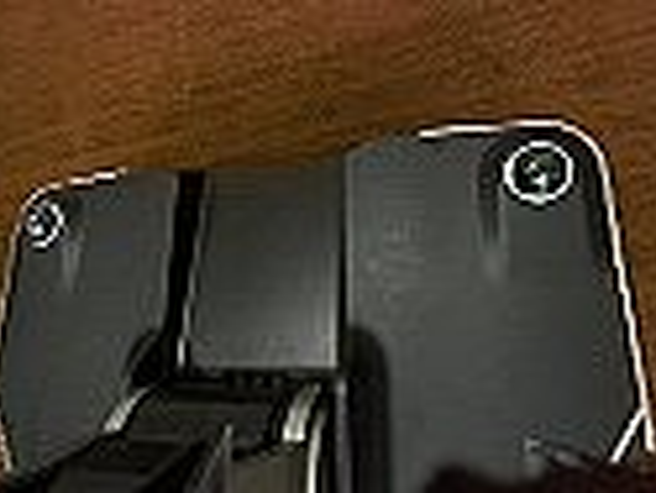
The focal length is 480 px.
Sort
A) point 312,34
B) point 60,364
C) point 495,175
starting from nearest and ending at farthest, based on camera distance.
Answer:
point 495,175 → point 60,364 → point 312,34

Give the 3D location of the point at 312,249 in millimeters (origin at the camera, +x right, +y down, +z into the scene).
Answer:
(-17, 3, 500)

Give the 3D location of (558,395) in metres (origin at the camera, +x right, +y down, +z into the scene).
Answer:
(0.183, 0.119, 0.380)

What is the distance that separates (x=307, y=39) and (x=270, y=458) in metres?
0.67

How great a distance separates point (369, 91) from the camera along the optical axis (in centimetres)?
72.8

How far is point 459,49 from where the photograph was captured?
0.70 metres

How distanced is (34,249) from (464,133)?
50.3 centimetres

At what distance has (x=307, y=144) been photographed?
74.8cm

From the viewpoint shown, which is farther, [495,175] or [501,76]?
[501,76]

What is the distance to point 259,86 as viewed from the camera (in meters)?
0.79

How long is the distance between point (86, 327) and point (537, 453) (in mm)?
498

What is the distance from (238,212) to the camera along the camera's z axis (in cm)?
54.3

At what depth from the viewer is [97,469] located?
0.28m

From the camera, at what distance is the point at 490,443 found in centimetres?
37.9

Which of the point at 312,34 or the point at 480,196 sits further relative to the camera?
the point at 312,34

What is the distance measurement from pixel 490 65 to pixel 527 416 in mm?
502

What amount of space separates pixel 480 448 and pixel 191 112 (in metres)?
0.69

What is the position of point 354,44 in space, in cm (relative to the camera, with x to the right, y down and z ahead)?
(4.1, -32.0, 75.0)

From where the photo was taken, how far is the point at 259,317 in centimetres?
49.1

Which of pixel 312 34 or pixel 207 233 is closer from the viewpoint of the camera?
pixel 207 233

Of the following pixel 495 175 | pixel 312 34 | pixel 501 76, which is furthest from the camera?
pixel 312 34

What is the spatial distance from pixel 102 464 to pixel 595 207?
0.41m

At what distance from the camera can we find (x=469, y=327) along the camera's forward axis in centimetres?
40.5
